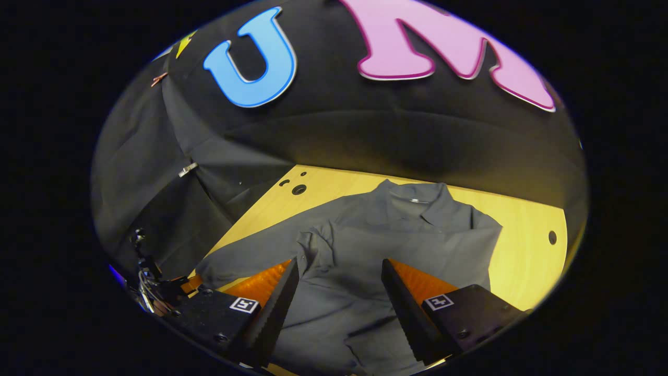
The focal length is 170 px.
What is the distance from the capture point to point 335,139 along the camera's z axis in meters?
0.402

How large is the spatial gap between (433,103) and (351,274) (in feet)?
1.239

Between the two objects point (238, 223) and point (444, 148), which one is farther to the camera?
point (238, 223)

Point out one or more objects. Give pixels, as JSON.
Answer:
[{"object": "table", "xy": [527, 230]}]

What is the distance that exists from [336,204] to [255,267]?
28.6 cm

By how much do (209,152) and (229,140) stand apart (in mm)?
124

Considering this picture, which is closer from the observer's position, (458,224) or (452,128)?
(452,128)

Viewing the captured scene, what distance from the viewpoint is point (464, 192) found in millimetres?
350

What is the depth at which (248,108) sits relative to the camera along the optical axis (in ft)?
1.219

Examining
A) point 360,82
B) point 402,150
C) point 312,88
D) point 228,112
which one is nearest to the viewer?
point 360,82

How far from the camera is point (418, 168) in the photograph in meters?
0.378

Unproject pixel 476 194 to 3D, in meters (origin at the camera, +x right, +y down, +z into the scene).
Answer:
(0.380, 0.007, 0.333)

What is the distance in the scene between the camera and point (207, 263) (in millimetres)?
355

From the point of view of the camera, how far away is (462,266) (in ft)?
0.706

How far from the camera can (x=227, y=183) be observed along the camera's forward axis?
2.324ft

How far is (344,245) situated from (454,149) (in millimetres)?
326

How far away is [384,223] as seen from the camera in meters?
0.364

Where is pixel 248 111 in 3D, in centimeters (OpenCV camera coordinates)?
(-25.4, -26.7, 38.8)
